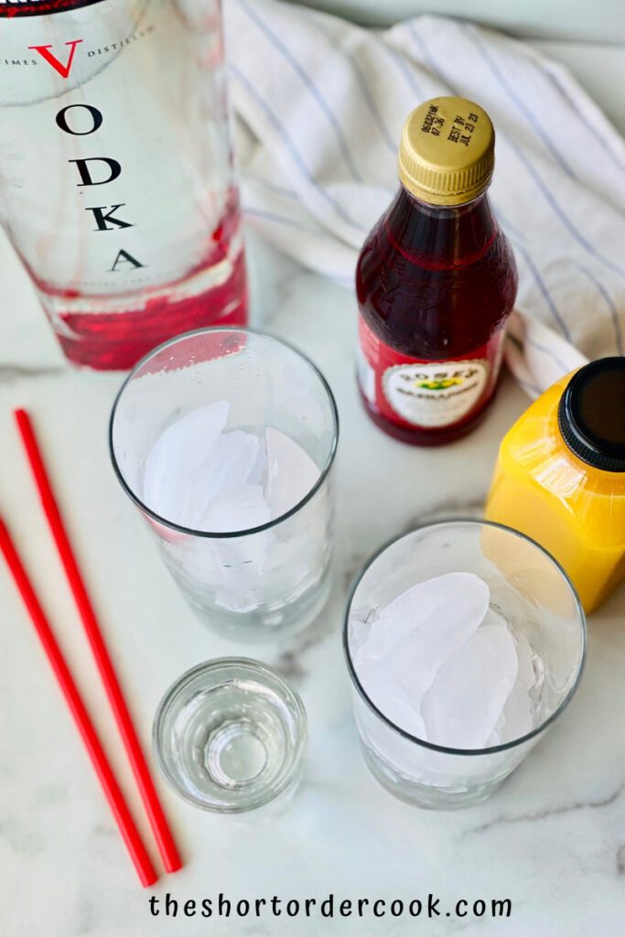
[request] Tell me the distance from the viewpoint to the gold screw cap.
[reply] 18.9 inches
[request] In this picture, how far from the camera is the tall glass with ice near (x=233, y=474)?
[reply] 21.3 inches
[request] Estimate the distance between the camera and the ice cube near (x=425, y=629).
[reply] 20.7 inches
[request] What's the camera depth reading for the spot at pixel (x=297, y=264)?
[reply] 25.4 inches
